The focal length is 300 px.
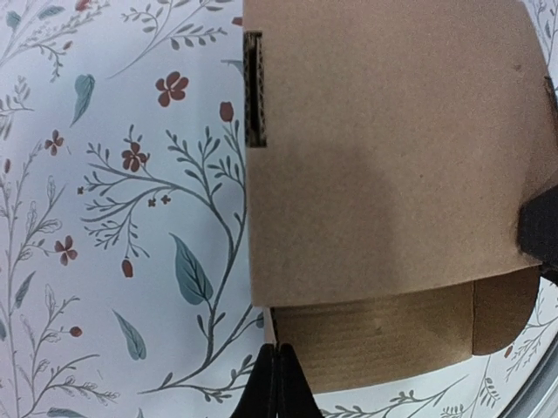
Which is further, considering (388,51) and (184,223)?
(184,223)

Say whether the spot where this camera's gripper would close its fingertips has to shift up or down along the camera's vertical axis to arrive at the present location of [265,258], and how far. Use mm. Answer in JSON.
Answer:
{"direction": "up", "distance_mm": 41}

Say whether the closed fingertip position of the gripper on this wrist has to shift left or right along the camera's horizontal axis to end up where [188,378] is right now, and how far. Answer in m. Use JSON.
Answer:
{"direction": "left", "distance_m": 0.042}

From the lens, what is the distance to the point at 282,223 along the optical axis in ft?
0.209

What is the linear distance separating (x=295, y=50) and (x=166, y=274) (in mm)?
103

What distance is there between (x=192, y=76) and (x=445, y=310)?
16.3cm

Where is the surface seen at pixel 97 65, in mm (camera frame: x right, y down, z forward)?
(-92, -71, 123)

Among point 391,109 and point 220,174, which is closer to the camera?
point 391,109

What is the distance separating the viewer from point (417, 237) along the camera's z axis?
6.7 centimetres

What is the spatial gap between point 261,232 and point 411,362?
11.3 cm

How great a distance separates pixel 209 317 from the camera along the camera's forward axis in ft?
0.400

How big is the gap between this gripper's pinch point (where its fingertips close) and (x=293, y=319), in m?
0.027

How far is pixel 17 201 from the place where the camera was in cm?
11.8

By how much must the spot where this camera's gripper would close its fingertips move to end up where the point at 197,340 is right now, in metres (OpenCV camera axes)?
(-0.036, 0.008, 0.029)

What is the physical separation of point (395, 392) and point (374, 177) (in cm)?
12.6

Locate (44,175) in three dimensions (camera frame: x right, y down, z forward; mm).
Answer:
(-118, -15, 119)

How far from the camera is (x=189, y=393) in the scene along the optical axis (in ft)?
0.393

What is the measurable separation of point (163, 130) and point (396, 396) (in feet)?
0.575

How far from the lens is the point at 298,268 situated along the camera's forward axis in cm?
6.4

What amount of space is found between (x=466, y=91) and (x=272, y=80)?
0.182 feet

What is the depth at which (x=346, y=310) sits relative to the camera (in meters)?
0.119

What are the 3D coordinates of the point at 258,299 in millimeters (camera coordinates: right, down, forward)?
(-4, 21, 63)

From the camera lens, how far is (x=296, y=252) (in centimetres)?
6.4

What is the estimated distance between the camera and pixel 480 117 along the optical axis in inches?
2.72

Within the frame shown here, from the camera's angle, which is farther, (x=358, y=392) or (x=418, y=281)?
(x=358, y=392)
